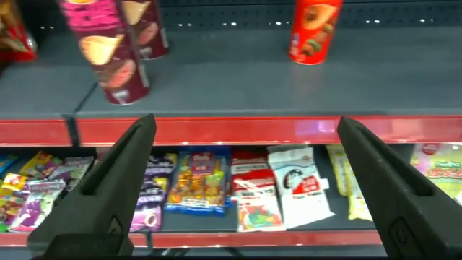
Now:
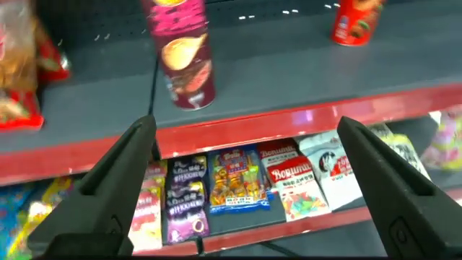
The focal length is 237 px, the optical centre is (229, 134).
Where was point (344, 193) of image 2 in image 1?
[303, 213]
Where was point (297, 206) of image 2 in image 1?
[251, 218]
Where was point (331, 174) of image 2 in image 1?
[293, 192]
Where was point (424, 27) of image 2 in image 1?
[388, 55]
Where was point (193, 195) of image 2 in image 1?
[155, 189]
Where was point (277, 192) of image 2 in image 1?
[235, 201]
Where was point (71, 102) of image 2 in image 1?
[23, 82]
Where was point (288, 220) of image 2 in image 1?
[239, 231]
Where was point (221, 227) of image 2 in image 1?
[173, 225]
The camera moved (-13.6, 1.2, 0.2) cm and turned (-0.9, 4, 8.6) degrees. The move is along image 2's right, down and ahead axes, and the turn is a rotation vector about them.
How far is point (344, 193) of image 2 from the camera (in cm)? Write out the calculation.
Same point in image 1: (303, 213)
Lens distortion: small
Without the rotation = (303, 213) rotated by (0.9, -4, -8.6) degrees = (295, 197)
Disparity in x = 295 − 344 = -49 px
Pixels from centre = 295 − 229 = 66 px
Depth = (focal length × move right − pixels from centre × move ahead) ÷ disparity = (237 × (-13.6) − 66 × 0.2) ÷ (-49) = (-3223.2 − 13.2) ÷ (-49) = -3236.4 ÷ (-49) = 66.0 cm
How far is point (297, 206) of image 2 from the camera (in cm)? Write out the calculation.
Same point in image 1: (251, 218)
Lens distortion: small
Without the rotation = (251, 218) rotated by (0.9, -4, -8.6) degrees = (246, 210)
Disparity in x = 246 − 297 = -51 px
Pixels from centre = 246 − 229 = 17 px
Depth = (focal length × move right − pixels from centre × move ahead) ÷ disparity = (237 × (-13.6) − 17 × 0.2) ÷ (-51) = (-3223.2 − 3.4) ÷ (-51) = -3226.6 ÷ (-51) = 63.3 cm
